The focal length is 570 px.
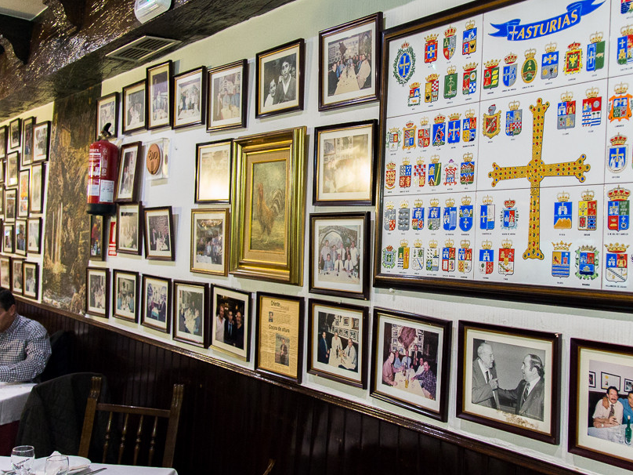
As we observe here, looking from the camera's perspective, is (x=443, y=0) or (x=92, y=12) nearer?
(x=443, y=0)

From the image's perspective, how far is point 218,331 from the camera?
11.1 feet

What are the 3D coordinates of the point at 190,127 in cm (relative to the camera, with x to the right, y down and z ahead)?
(-77, -69, 365)

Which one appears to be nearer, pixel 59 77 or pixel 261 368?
pixel 261 368

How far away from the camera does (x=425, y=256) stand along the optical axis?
85.2 inches

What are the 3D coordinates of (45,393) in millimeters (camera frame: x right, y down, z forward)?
(-1520, 880, 3466)

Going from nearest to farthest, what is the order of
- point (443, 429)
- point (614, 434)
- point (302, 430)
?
point (614, 434) → point (443, 429) → point (302, 430)

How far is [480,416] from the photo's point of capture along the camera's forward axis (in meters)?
1.97

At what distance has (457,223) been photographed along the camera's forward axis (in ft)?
6.72

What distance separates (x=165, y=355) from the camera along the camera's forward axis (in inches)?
152

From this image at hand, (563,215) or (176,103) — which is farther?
(176,103)

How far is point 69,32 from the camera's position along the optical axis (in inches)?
176

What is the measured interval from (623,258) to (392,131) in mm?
1043

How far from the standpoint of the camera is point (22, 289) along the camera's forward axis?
6326mm

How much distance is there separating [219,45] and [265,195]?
1.06m

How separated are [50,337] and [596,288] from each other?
4435 mm

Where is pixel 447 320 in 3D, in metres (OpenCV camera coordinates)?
(0.49, 0.31, 2.10)

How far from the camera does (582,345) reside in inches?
66.2

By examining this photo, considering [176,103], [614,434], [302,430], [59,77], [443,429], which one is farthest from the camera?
[59,77]

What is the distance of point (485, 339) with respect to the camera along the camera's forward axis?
1967 mm

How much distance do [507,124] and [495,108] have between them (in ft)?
0.25

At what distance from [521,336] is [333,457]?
1.13 m

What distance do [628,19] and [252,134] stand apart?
6.55 feet
